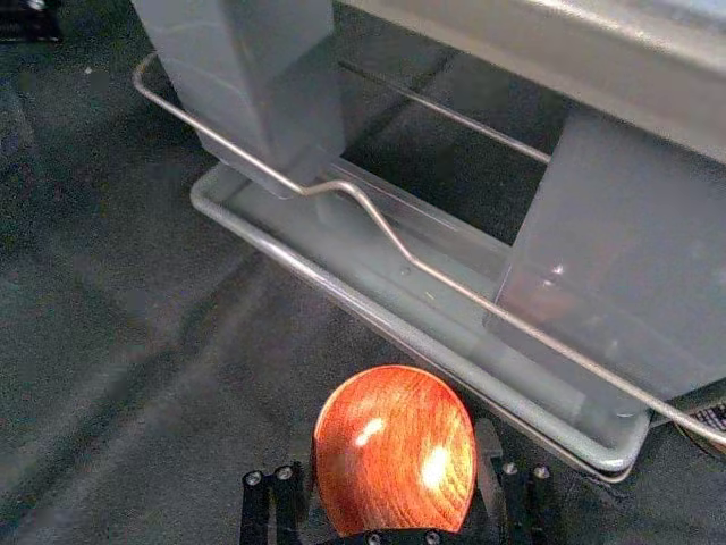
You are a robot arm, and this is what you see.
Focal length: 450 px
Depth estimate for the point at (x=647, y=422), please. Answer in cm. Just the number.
16.8
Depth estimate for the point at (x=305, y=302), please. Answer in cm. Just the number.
22.0
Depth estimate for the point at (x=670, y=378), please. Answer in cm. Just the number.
11.9
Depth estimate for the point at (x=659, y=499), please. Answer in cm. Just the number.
17.5
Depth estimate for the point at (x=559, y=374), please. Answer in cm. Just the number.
15.6
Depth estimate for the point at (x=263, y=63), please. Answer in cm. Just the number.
13.9
